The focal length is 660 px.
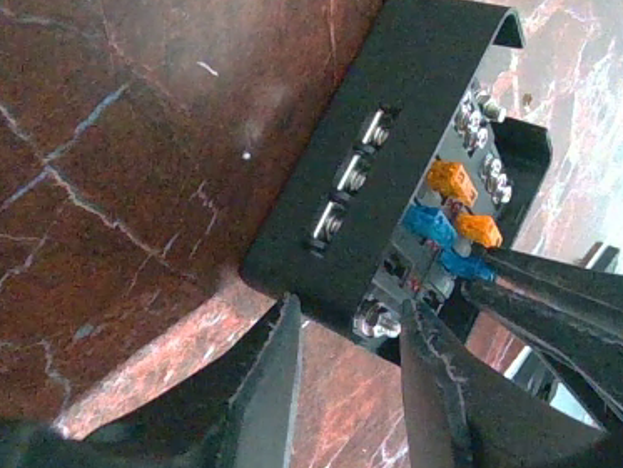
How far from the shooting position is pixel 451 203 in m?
0.176

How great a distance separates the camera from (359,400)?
0.237 metres

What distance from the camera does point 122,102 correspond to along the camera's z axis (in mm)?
114

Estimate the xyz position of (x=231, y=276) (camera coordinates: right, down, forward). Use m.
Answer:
(-0.018, 0.010, 0.154)

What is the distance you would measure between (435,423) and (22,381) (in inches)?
2.92

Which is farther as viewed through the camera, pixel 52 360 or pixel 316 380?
pixel 316 380

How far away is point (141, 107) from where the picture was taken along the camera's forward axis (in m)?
0.117

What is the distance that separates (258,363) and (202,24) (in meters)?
0.063

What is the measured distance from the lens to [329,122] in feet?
0.512

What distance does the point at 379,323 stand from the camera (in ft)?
0.536

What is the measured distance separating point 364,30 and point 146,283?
0.267 ft

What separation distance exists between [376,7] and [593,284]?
0.087 meters

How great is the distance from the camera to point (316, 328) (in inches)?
7.63

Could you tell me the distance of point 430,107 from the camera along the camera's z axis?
0.145 metres

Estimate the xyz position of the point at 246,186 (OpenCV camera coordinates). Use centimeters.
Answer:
(-1.4, -1.1, 14.7)

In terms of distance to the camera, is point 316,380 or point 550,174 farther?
point 550,174

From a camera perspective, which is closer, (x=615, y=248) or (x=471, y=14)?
(x=471, y=14)
